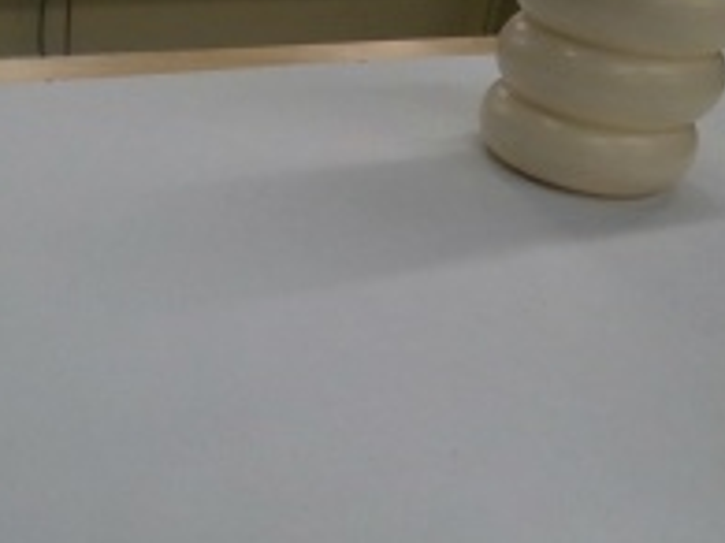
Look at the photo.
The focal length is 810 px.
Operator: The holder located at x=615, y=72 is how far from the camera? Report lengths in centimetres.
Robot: 36.5
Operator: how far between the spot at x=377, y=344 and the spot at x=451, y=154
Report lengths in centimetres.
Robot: 17.8
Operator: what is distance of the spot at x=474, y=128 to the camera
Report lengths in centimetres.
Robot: 45.2
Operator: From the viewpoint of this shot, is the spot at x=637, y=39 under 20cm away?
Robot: no
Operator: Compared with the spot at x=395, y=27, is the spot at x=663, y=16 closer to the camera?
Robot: yes
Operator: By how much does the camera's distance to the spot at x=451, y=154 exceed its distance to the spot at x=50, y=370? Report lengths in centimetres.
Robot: 19.4
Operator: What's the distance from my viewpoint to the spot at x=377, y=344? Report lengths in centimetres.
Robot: 26.3
